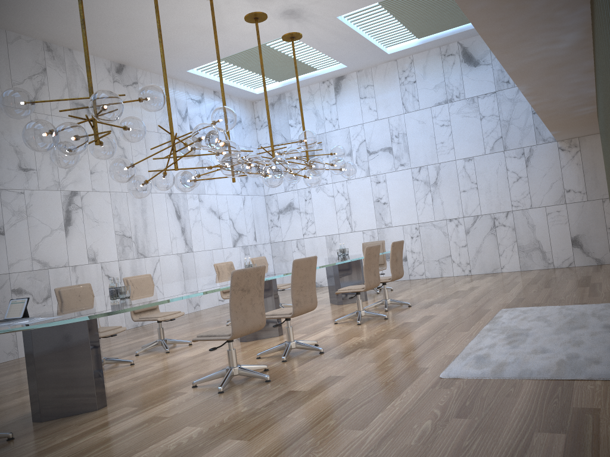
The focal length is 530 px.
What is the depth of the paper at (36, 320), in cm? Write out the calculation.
Opposite edges: (7, 324), (58, 316)
Physical size ≈ 37.3 cm
Size in the image = √((58 − 7)² + (324 − 316)²) = 52 px
Distance from the camera = focal length × physical size ÷ size in the image = 530 × 37.3 ÷ 52 = 380.2 cm
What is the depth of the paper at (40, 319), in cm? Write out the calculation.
Opposite edges: (16, 322), (58, 316)
Physical size ≈ 29.8 cm
Size in the image = √((58 − 16)² + (322 − 316)²) = 42 px
Distance from the camera = focal length × physical size ÷ size in the image = 530 × 29.8 ÷ 42 = 376.0 cm
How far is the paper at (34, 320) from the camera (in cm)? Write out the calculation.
Opposite edges: (3, 323), (58, 316)
Physical size ≈ 39.7 cm
Size in the image = √((58 − 3)² + (323 − 316)²) = 55 px
Distance from the camera = focal length × physical size ÷ size in the image = 530 × 39.7 ÷ 55 = 382.6 cm
